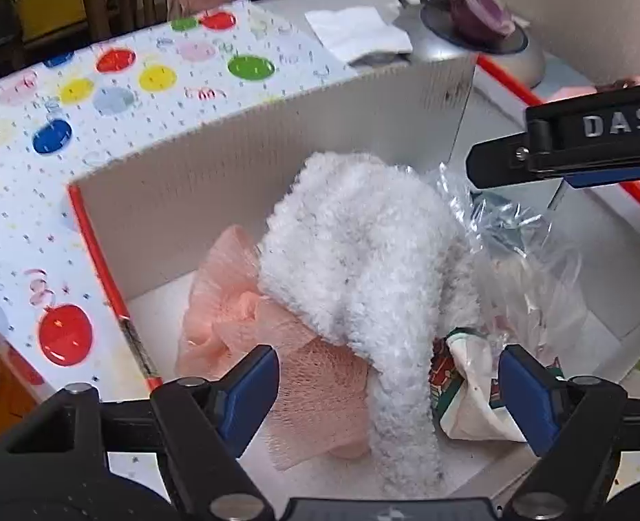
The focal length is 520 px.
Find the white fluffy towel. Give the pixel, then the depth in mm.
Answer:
(374, 256), 196 mm

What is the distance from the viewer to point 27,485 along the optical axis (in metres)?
0.058

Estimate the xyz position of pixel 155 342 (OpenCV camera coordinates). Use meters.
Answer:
(-0.096, 0.047, 0.287)

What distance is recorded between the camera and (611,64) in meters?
0.523

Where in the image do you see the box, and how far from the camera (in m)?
[285,145], 0.286 m

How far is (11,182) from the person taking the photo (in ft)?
1.165

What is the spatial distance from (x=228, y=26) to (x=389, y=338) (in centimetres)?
44.4

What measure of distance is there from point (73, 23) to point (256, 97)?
153.0 cm

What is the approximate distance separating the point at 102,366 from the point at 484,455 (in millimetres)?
218

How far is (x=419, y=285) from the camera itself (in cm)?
18.5

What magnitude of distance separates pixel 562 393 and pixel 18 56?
4.797 ft

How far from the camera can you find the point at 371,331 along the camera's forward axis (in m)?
0.178

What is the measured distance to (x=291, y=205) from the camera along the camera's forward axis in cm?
22.9

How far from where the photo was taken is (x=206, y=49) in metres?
0.475

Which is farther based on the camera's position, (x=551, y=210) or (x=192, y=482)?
(x=551, y=210)

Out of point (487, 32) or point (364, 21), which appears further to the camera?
point (364, 21)

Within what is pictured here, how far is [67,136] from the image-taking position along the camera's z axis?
0.390 metres

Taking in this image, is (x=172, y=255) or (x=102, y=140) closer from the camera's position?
(x=172, y=255)

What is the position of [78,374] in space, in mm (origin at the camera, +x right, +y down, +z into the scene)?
(-141, 67, 272)

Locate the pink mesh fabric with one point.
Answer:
(230, 318)

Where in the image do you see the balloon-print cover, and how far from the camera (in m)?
(51, 97), 0.420 m
